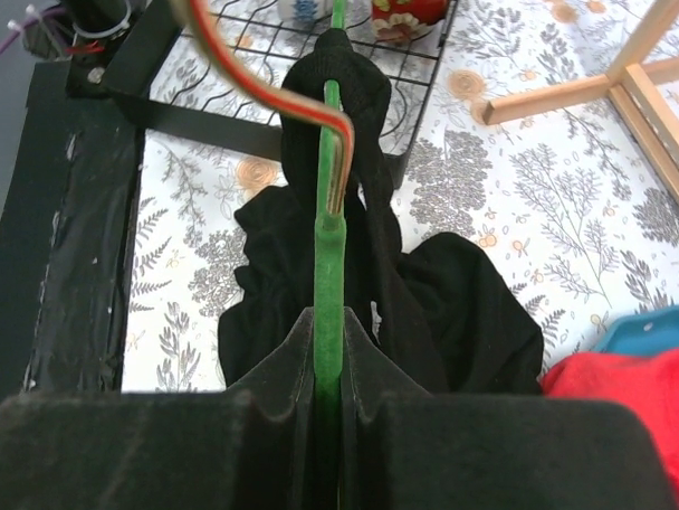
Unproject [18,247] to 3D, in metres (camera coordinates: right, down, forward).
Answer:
(-0.298, -0.007, 0.399)

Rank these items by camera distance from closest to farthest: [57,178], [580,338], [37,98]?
[580,338]
[57,178]
[37,98]

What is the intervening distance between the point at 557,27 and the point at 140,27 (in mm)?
447

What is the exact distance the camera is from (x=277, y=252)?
0.339 m

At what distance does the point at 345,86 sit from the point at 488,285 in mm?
227

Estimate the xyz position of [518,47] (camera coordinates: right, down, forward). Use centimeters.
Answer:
(19.7, -22.7, 48.4)

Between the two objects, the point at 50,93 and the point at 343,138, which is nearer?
the point at 343,138

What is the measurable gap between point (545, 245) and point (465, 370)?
0.506 ft

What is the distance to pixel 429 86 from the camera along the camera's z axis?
0.415m

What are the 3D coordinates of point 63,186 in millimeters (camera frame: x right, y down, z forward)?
(-271, -67, 424)

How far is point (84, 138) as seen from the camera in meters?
0.446

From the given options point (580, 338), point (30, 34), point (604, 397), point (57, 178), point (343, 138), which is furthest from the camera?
point (30, 34)

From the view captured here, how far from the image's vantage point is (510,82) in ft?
1.528

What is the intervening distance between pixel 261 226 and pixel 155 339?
131 mm

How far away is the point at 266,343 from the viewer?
32.5 cm

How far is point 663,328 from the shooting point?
1.152 ft

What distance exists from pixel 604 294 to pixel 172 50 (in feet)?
1.622

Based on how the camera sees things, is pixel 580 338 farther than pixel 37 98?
No

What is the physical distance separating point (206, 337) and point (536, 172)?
1.118 ft

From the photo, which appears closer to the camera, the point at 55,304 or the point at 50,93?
the point at 55,304

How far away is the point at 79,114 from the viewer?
457 millimetres

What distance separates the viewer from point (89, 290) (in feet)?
1.261

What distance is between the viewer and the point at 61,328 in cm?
37.1
